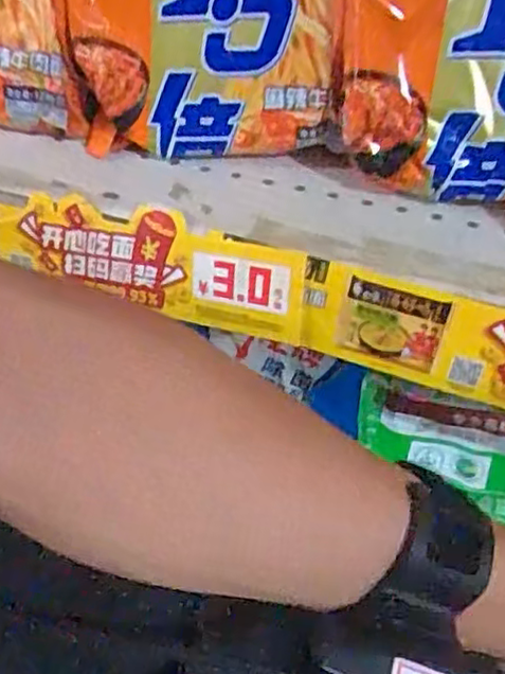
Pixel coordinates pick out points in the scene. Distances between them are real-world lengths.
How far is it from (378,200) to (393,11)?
3.44 inches

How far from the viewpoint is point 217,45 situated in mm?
381

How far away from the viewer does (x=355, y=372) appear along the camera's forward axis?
1.721 feet

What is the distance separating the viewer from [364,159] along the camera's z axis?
376 mm

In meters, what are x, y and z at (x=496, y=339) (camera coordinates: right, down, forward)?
(0.111, 0.001, 0.335)

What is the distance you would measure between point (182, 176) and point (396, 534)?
0.751ft

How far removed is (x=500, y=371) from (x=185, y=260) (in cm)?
16.1

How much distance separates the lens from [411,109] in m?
0.354

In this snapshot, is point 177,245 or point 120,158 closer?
point 177,245

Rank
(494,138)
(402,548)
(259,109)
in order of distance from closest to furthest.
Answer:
(402,548)
(494,138)
(259,109)

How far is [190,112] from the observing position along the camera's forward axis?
0.393 meters

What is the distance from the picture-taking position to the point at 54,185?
387mm

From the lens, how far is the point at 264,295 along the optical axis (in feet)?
1.188

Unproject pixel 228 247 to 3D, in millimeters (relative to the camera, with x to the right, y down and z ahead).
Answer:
(-12, -43, 359)

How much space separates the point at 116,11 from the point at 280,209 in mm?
128

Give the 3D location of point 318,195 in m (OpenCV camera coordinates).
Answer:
(0.034, -0.074, 0.392)

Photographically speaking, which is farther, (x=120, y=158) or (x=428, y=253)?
(x=120, y=158)

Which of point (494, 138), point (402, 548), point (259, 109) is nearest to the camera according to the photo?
point (402, 548)

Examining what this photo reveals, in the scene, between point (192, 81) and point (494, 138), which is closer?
point (494, 138)

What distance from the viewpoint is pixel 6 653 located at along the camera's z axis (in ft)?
1.198

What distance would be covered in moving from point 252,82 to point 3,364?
0.229 m

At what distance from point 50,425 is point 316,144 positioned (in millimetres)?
230

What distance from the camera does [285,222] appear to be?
37.6 cm
